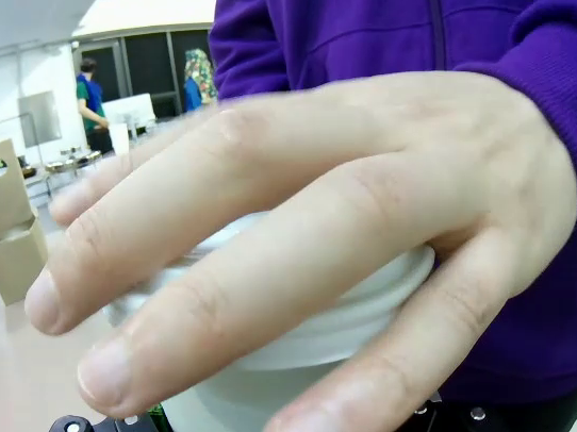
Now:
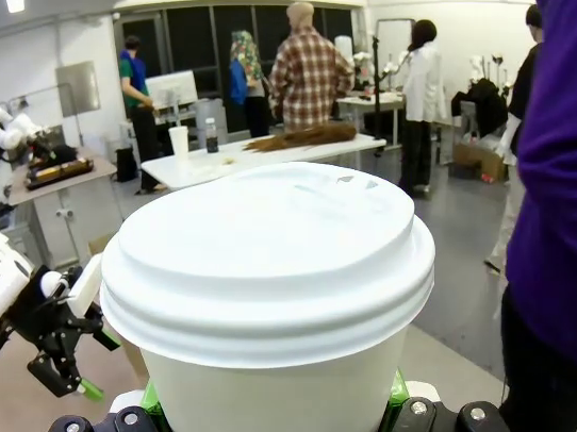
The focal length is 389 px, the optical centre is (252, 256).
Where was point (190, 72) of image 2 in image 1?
[147, 96]
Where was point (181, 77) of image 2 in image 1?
[138, 100]
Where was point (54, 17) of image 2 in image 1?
[15, 47]
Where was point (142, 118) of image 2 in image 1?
[99, 141]
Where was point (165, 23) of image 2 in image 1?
[123, 51]
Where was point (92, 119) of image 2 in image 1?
[54, 149]
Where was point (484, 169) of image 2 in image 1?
hidden
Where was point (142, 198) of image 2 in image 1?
hidden
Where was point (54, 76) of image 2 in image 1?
[16, 106]
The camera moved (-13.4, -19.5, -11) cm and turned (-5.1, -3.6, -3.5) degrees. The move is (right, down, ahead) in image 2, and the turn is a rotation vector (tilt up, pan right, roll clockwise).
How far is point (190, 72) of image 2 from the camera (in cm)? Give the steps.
In image 1: (147, 96)
Lens distortion: too large to triangulate
Depth ≈ 480.7 cm
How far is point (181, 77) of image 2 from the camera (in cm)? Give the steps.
In image 1: (138, 100)
Lens distortion: too large to triangulate
Depth ≈ 473.1 cm
